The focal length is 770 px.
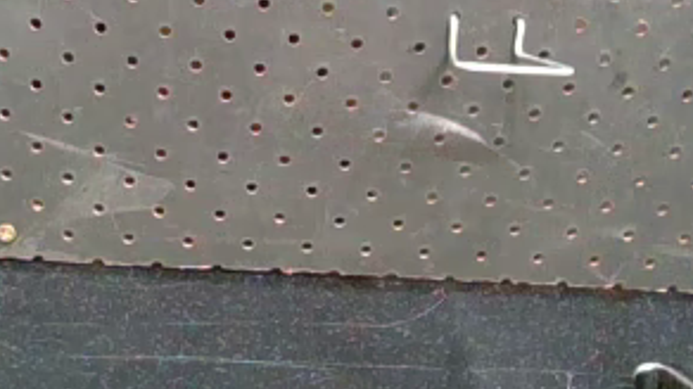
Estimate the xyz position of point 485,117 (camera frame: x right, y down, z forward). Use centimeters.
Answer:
(5.7, -3.3, 33.0)

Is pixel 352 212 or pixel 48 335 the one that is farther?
pixel 352 212

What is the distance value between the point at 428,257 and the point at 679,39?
138 mm

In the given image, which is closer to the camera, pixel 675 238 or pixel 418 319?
pixel 418 319

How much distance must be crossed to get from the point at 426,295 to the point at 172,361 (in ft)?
0.377

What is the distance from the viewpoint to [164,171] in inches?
12.59

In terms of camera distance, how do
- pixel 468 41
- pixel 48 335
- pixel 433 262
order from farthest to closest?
pixel 433 262
pixel 468 41
pixel 48 335

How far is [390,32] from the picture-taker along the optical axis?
312 millimetres

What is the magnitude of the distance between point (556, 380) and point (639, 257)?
3.14 inches

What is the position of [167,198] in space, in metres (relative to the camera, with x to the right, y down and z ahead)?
(-0.077, 0.002, 0.324)

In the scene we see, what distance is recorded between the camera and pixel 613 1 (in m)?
0.319

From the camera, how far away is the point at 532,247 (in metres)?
0.354

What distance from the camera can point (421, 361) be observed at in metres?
0.313

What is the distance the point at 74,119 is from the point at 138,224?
0.173 feet

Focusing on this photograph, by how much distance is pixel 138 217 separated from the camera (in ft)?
1.067

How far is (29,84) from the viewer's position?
29.9 centimetres

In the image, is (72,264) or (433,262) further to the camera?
(433,262)

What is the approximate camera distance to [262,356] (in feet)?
0.996

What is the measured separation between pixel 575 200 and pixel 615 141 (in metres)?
0.030

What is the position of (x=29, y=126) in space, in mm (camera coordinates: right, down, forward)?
(-131, -28, 305)

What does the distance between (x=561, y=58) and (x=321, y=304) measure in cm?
14.3

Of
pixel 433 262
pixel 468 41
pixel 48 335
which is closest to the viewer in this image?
pixel 48 335

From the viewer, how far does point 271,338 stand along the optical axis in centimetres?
31.3
